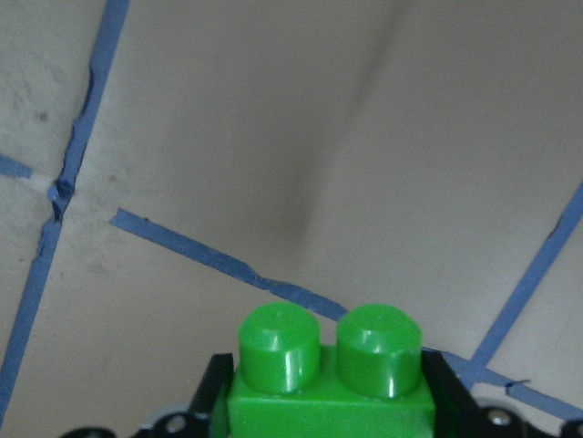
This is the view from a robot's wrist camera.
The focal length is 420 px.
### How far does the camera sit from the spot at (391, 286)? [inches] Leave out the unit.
9

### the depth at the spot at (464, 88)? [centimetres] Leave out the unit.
20

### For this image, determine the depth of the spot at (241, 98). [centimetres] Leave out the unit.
20

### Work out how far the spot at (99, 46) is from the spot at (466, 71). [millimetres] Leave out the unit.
170

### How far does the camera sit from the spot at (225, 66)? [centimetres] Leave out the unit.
20

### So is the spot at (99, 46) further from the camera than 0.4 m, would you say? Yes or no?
No.

